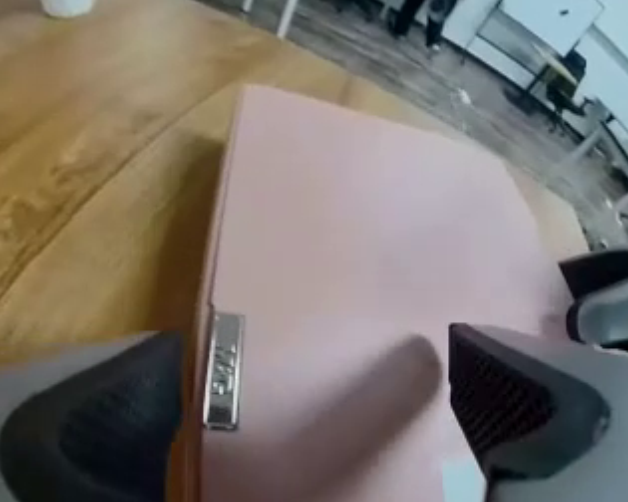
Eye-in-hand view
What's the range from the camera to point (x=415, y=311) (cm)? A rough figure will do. 11 cm
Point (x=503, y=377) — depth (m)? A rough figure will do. 0.06 m
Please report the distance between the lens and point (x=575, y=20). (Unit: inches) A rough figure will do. 89 in
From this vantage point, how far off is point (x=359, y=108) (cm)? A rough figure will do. 31 cm
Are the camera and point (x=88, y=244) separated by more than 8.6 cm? yes
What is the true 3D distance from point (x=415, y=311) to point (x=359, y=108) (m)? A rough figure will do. 0.28 m
